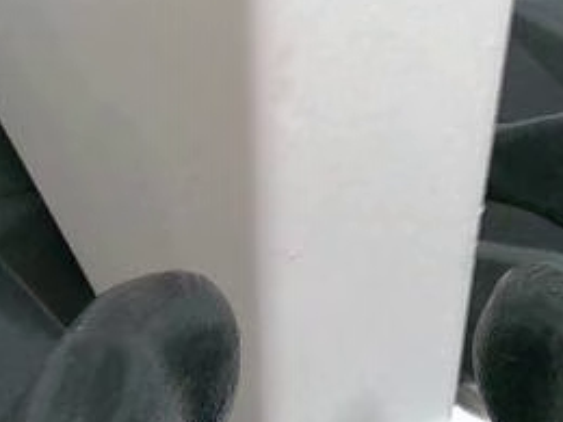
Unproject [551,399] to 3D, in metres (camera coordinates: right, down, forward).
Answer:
(0.025, 0.018, 0.080)

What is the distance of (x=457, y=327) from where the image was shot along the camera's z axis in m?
0.148

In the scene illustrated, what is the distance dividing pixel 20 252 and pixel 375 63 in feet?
0.636

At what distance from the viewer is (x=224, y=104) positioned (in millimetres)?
122

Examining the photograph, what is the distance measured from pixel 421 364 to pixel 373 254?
3.0 centimetres

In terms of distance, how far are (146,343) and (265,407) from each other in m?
0.069

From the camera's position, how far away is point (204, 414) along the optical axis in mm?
92

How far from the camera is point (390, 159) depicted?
12.4cm

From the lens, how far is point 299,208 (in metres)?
0.122

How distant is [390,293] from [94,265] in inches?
5.48

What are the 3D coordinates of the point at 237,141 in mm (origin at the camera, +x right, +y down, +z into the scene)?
(-6, -9, 120)

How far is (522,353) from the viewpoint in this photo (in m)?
0.087

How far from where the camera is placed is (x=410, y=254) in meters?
0.134

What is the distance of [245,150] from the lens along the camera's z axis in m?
0.119

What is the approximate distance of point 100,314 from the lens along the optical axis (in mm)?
85

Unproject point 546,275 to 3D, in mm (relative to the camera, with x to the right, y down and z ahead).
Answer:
(28, 7, 92)
